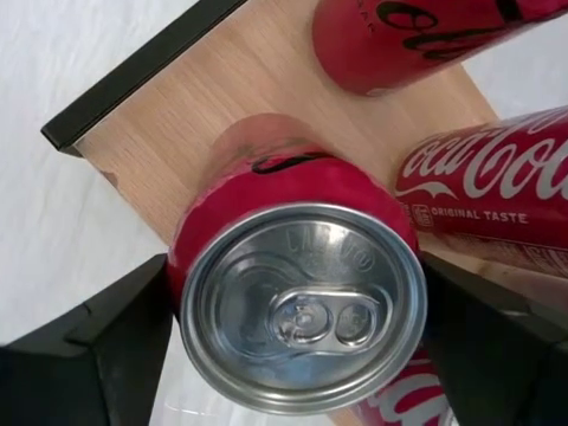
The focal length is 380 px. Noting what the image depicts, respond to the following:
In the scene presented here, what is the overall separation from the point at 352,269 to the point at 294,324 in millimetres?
18

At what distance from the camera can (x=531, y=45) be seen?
0.429m

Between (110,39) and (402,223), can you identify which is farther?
(110,39)

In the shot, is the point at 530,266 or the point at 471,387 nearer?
the point at 471,387

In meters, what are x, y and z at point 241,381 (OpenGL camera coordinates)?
(-0.010, -0.039, -0.087)

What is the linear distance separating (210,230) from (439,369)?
64mm

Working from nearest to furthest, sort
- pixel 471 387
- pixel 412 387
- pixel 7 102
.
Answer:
1. pixel 471 387
2. pixel 412 387
3. pixel 7 102

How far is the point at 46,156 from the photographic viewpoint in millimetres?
310

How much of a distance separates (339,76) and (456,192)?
85mm

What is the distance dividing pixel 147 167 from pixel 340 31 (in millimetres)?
114

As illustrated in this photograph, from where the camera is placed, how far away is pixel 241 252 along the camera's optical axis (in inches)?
3.14

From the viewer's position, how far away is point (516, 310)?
0.078 m

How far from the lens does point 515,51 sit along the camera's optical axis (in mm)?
424

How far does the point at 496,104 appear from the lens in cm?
42.0

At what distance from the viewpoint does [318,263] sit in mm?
83

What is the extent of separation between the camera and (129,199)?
0.620ft

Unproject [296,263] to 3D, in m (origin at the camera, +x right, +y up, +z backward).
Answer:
(0.002, -0.011, -0.082)

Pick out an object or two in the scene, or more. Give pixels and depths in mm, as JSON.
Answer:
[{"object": "red cola can", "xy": [296, 284], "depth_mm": 83}]
